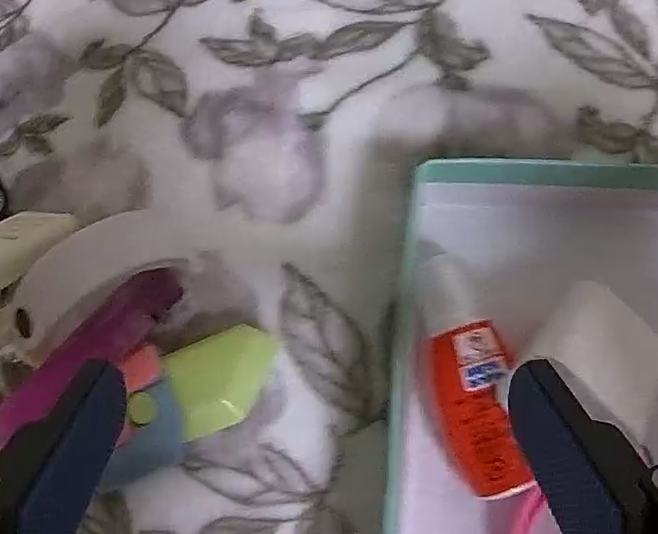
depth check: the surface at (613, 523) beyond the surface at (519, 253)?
no

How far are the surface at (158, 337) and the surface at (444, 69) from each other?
About 5.8 inches apart.

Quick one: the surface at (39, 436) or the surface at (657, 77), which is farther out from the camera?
The surface at (657, 77) lies farther out.

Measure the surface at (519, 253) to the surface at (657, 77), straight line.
~4.3 inches

